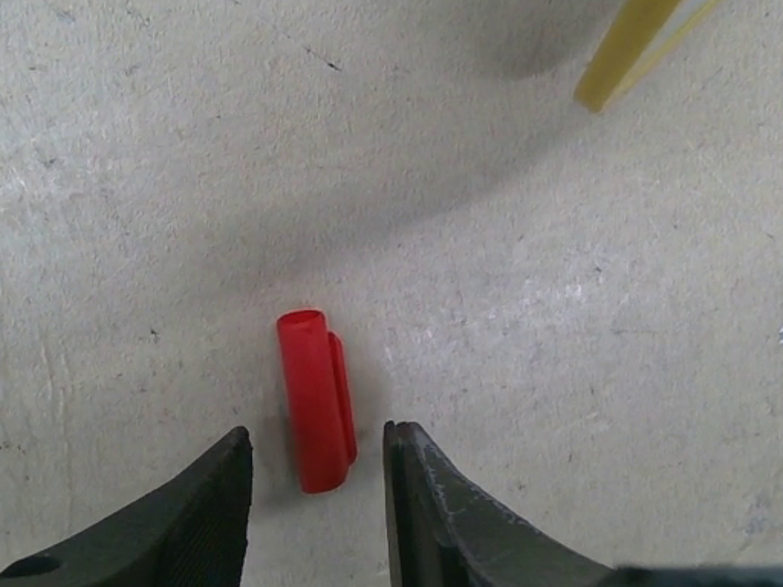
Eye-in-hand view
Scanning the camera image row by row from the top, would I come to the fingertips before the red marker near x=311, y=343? No.
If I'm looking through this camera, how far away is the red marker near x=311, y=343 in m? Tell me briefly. Close to 0.14 metres.
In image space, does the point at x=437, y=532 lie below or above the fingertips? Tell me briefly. The point at x=437, y=532 appears below the fingertips in the camera image.
